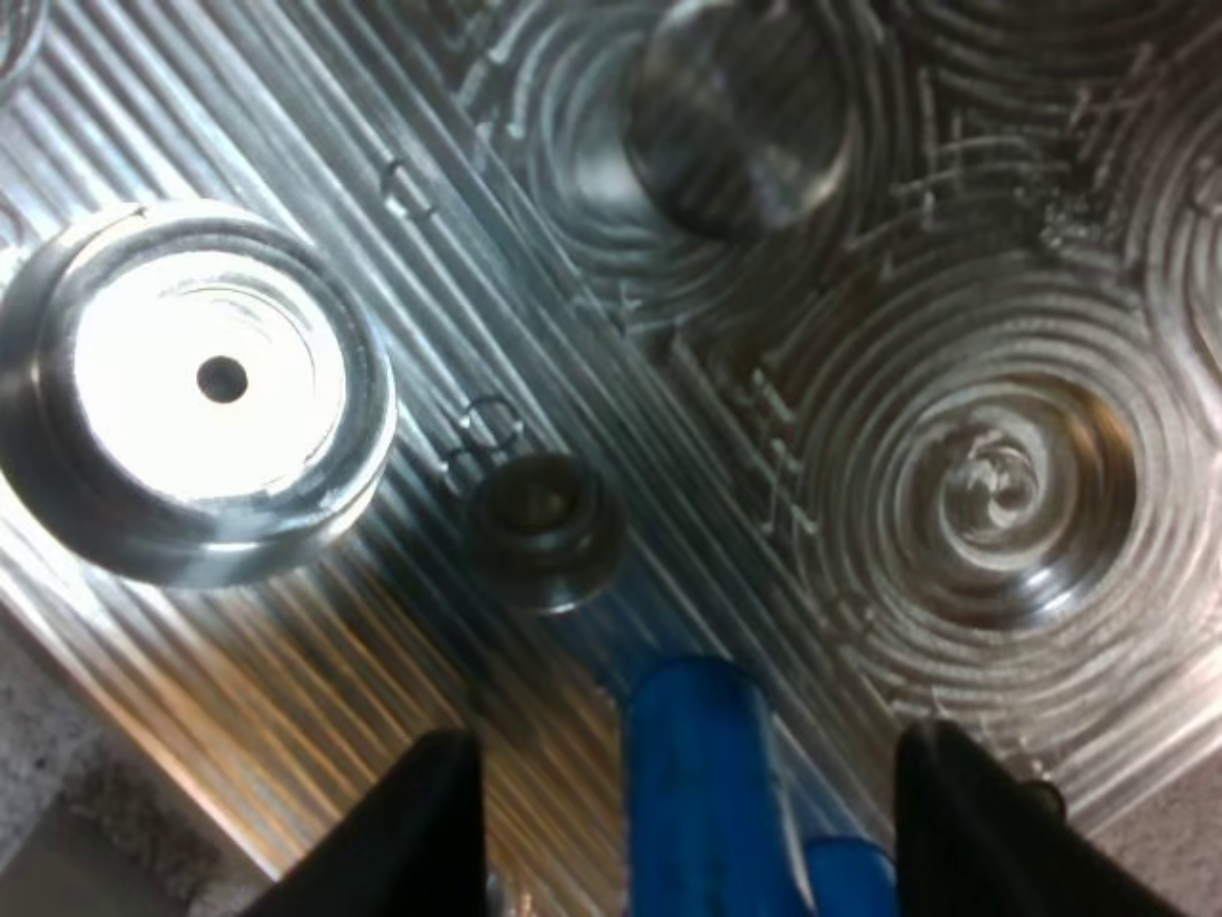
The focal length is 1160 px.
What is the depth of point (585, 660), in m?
0.135
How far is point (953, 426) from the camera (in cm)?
13.5
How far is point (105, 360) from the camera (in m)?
0.122
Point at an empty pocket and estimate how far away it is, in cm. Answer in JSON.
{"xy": [991, 497], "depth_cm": 13.8}
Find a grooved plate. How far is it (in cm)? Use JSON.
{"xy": [289, 671], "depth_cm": 13.1}
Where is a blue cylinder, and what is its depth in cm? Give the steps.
Position in the image: (697, 746)
Endpoints: (624, 790), (773, 785)
Span in pixels = sqrt((773 - 624)^2 + (790 - 785)^2) = 149 px
Real span: about 1.6 cm
Distance from the camera = focal length * real span / span in pixels = 1160 * 1.6 / 149 = 12.5 cm
